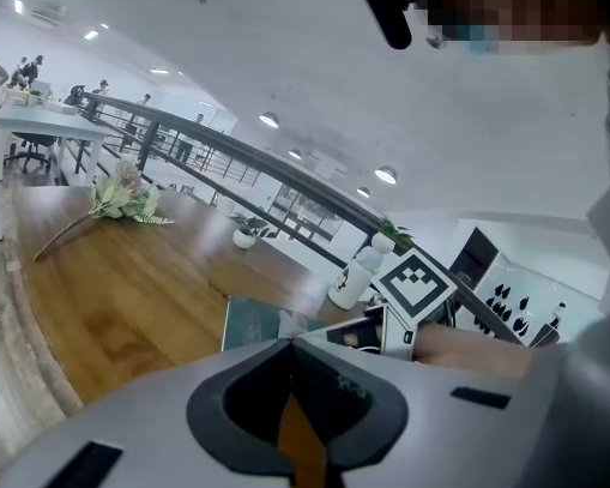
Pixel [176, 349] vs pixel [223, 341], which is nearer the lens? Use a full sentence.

From the camera's viewpoint, the closer of pixel [176, 349] and pixel [223, 341] is pixel [176, 349].

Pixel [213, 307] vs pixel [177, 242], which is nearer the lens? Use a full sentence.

From the camera's viewpoint, the closer of pixel [213, 307] and pixel [177, 242] is pixel [213, 307].

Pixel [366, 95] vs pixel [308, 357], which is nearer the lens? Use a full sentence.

From the camera's viewpoint, the closer of pixel [366, 95] and pixel [308, 357] is pixel [308, 357].

